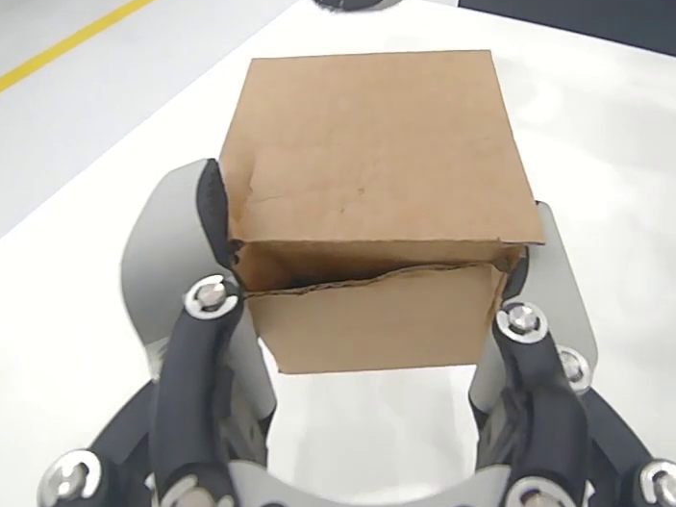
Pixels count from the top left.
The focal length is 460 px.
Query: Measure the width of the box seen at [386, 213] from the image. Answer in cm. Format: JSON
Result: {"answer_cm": 7.2}
